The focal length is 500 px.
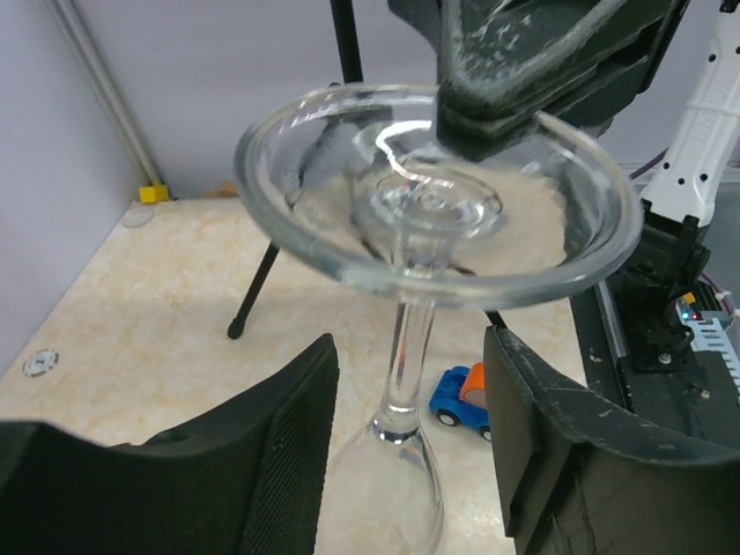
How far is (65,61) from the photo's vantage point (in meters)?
0.76

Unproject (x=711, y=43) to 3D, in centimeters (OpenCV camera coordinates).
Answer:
(31.2, -21.5, 42.5)

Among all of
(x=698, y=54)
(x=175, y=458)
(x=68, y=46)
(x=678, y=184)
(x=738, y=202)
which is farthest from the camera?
(x=68, y=46)

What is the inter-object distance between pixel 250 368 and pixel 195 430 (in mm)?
549

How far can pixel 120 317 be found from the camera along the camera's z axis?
0.70 metres

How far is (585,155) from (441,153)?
1.15 inches

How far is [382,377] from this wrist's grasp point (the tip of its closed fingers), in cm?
43.3

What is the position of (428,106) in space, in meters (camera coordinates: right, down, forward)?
(0.013, -0.036, 0.105)

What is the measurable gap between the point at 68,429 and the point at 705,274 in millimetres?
792

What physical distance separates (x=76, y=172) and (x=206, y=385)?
41.8 centimetres

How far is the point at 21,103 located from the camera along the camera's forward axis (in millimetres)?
693

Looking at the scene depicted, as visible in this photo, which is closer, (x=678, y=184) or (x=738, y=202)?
(x=678, y=184)

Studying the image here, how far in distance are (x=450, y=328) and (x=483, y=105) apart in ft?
1.74

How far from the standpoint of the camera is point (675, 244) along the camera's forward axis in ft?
1.55

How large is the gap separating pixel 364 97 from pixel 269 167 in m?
0.03

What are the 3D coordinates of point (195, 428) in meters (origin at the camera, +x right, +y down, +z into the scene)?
(-0.028, 0.024, 0.082)

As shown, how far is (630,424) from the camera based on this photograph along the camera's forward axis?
7.7 cm

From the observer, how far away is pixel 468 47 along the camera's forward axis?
0.11 metres

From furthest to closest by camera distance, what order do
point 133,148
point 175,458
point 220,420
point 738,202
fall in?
1. point 133,148
2. point 738,202
3. point 220,420
4. point 175,458

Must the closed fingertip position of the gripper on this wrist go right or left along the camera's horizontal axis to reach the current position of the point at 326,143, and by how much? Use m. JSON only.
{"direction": "left", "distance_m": 0.022}

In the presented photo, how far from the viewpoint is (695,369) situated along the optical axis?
20.07 inches

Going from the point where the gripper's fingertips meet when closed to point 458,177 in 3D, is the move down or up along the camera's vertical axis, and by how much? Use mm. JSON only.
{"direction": "up", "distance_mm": 40}

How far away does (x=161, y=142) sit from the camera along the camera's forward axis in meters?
0.89

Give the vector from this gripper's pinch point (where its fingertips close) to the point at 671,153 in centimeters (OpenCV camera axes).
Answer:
(28.2, -14.2, 31.5)

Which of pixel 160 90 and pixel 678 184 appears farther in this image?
pixel 160 90

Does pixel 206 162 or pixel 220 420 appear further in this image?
pixel 206 162

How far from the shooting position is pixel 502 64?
10.2 centimetres
